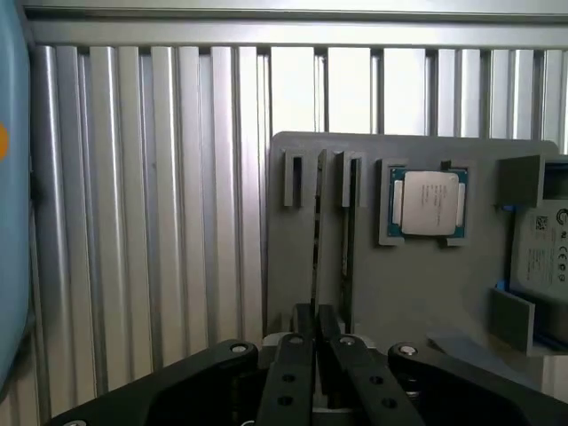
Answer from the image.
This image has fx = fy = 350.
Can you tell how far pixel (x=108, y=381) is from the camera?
24.1 cm
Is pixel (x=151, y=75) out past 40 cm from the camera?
no
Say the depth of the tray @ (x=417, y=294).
24.3 cm
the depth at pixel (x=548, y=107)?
24.9 cm
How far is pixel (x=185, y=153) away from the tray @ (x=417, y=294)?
18.8 cm
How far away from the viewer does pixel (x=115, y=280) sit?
23.9 cm
